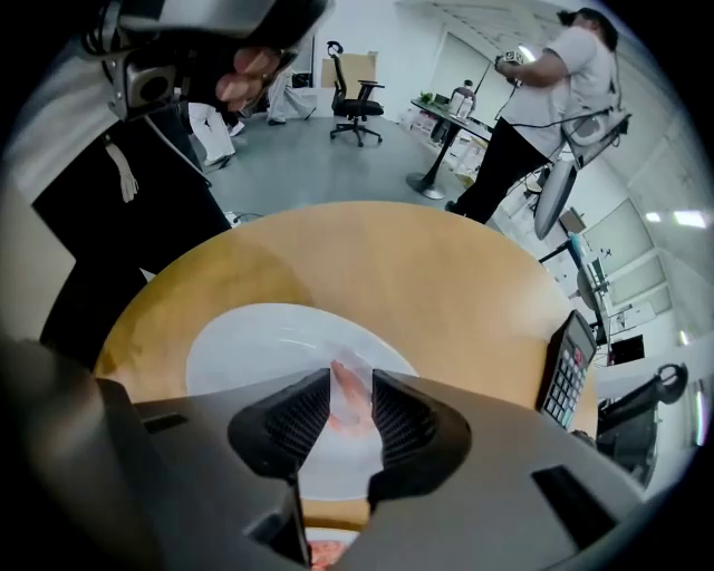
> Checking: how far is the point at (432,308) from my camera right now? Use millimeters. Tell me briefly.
Estimated at 142 millimetres.
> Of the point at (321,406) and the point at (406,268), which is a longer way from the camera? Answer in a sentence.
The point at (406,268) is the more distant one.
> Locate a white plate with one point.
(241,346)
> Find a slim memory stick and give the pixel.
The camera can't see the slim memory stick from here.
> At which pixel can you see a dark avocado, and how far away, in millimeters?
This image doesn't seem to have a dark avocado in it.
